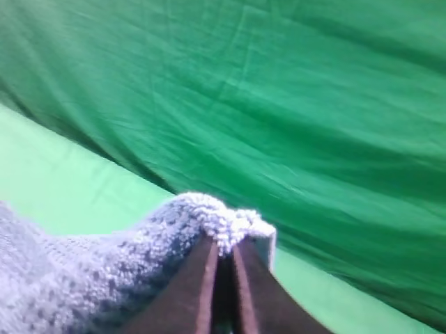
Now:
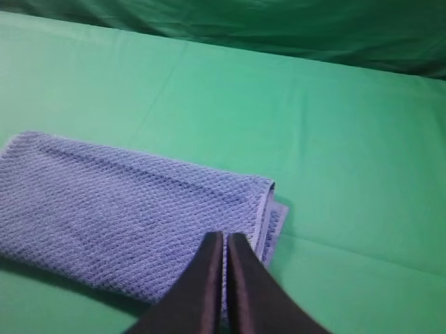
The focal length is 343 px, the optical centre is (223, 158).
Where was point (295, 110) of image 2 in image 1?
out of view
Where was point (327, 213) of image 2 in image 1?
out of view
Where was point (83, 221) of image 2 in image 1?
out of view
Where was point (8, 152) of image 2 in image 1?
out of view
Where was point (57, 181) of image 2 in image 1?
out of view
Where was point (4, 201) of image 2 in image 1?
out of view
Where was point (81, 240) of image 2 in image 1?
out of view
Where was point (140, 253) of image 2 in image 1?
out of view
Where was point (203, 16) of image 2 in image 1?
[211, 178]
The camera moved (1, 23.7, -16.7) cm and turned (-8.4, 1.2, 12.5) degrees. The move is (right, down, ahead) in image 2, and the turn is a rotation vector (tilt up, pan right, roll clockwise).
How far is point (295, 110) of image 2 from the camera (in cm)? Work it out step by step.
Same point in image 1: out of view, so can't triangulate
Depth ≈ 57.8 cm
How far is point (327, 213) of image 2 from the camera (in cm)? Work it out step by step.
Same point in image 1: out of view, so can't triangulate
Depth ≈ 46.8 cm
